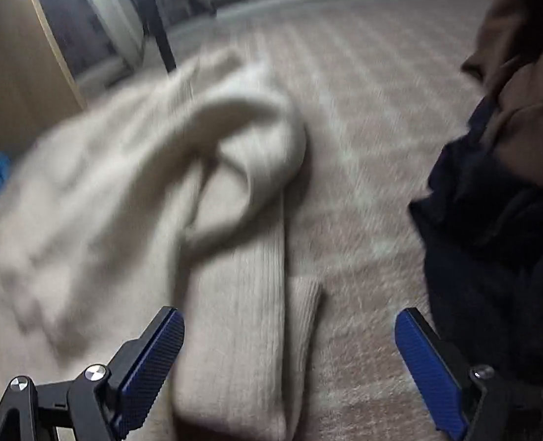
Measured from the camera, the closer of the surface at (169, 180) and the surface at (421, 351) is the surface at (421, 351).
Relative to the camera, the surface at (198, 389) sits at a depth of 6 inches.
The nearer to the camera, of the surface at (295, 437) and the surface at (469, 380), is the surface at (469, 380).
For the surface at (343, 141) versus the surface at (425, 178), the deeper object is the surface at (343, 141).
